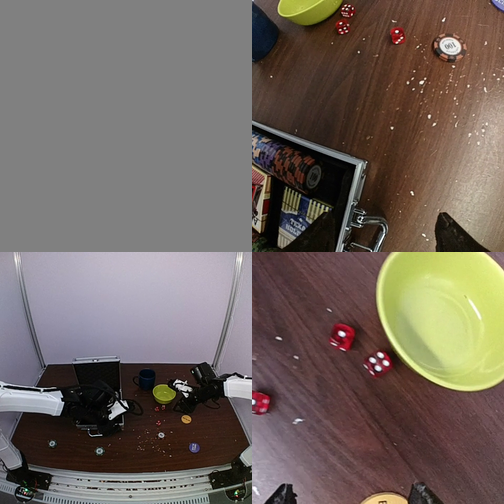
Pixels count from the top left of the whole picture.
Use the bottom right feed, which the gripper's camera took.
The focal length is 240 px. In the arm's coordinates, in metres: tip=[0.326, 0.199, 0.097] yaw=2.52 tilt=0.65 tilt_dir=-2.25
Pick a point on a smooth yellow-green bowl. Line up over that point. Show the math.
Smooth yellow-green bowl: pixel (450, 314)
Spot straight below the gripper: (348, 463)
Error right in the picture ~ 0.087 m
Error up in the picture ~ 0.115 m
Picture right, in the arm's axes = (cos(yaw), sin(yaw)) = (cos(2.52), sin(2.52)) = (-0.813, 0.582)
Picture up, in the arm's axes = (-sin(yaw), cos(yaw)) = (-0.582, -0.813)
Move = error right * picture right + error up * picture up = 0.087 * (-0.813, 0.582) + 0.115 * (-0.582, -0.813) = (-0.138, -0.043) m
Goal = tip + move = (0.326, 0.199) + (-0.138, -0.043) = (0.188, 0.156) m
Distance to move = sqrt((-0.138)**2 + (-0.043)**2) = 0.145 m
Already lined up (within 0.02 m)? 0.145 >= 0.02, so no
